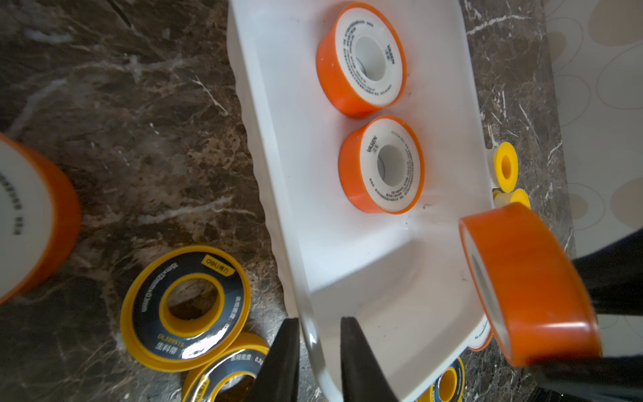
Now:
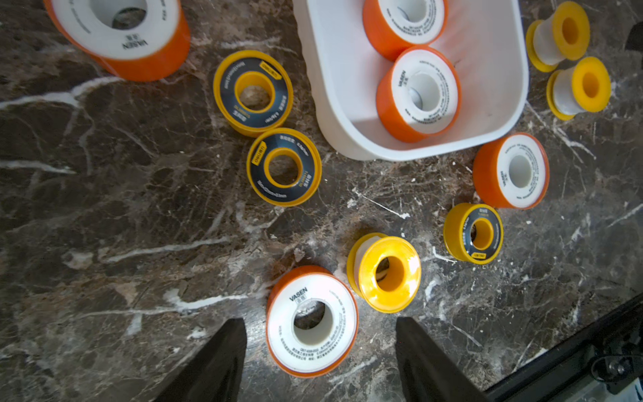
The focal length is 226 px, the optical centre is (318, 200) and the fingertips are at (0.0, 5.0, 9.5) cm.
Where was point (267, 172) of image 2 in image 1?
out of view
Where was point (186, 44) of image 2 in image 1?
[72, 230]
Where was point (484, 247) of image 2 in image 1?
[450, 398]
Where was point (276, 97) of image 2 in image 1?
[227, 302]
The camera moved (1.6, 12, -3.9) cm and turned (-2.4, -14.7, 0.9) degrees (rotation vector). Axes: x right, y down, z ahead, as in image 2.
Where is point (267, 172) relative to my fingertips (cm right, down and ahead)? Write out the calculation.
Same point in image 1: out of view, so can't triangulate
Depth ≈ 16.9 cm
Right of the camera = (x - centre x) × depth / focal length = (267 - 318) × 16.9 / 226 = -3.8 cm
Down from the camera = (y - centre y) × depth / focal length = (172 - 200) × 16.9 / 226 = -2.1 cm
From the fingertips = (right, down, depth) - fingertips = (-3.8, -2.1, 16.9) - (0.0, 5.0, 9.5) = (-3.8, -7.1, 7.4) cm
Is that point where the fingertips would close? no
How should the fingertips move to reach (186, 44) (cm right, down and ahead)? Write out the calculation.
Same point in image 1: (72, 230)
Lens distortion: small
Corrected for the turn = (72, 230) rotated by (2.4, 14.7, -0.9) degrees = (174, 218)
Disparity in y = 218 - 44 = 174 px
Pixels from centre = 218 - 200 = 18 px
Depth = (focal length × move down - pixels from centre × move ahead) / disparity = (226 × 12 - 18 × (-3.9)) / 174 = (2712 - (-70.2)) / 174 = 2782.2 / 174 = 16.0 cm
Right of the camera ≈ -9.4 cm
Down from the camera ≈ -10.4 cm
From the fingertips = (right, down, depth) - fingertips = (-9.4, -10.4, 16.0) - (0.0, 5.0, 9.5) = (-9.4, -15.4, 6.5) cm
Is that point where the fingertips would close? no
